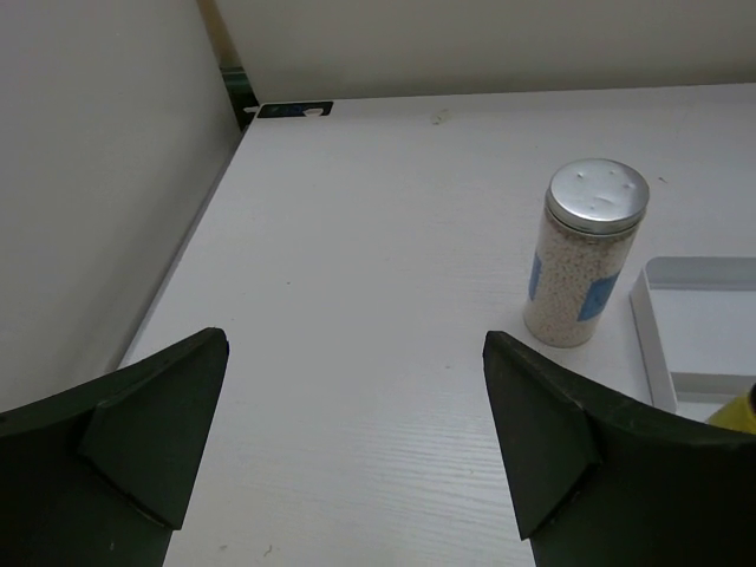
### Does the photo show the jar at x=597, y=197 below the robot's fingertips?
No.

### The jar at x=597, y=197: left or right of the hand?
Right, judging by the image.

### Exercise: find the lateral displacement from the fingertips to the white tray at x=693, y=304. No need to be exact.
Close to 27 cm to the right.

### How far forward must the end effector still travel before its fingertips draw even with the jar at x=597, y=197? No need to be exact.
About 14 cm along the axis.

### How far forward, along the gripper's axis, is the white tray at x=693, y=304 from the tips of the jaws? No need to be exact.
Still 15 cm.

